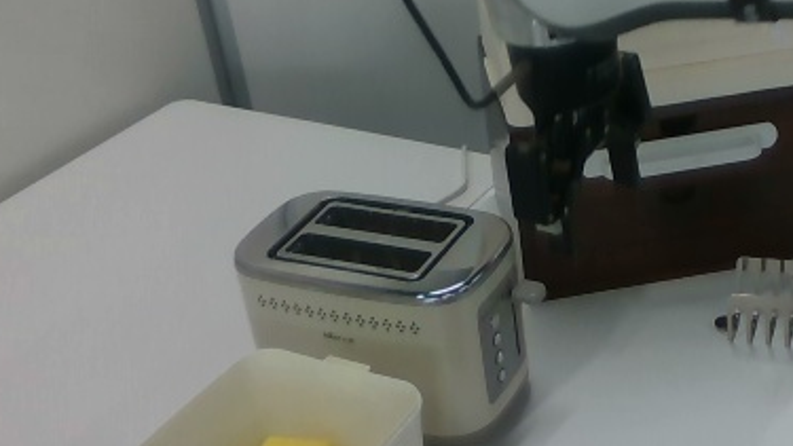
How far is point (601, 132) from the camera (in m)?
0.921
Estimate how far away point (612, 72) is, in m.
0.864
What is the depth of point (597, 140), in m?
0.919
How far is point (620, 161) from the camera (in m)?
0.979
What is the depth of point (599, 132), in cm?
91.8
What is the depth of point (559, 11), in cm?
68.9
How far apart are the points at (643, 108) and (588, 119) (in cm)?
7.4
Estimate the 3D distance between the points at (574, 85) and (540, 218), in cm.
9.5
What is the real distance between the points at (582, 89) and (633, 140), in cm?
11.9
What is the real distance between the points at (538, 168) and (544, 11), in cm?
18.2
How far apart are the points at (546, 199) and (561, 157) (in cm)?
3.9
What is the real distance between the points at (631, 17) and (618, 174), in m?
0.309
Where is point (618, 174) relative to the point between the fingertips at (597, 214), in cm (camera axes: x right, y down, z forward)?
1.7, -3.2, 2.6
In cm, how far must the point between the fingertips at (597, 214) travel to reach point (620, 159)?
4.8
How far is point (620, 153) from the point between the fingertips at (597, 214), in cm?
5.1
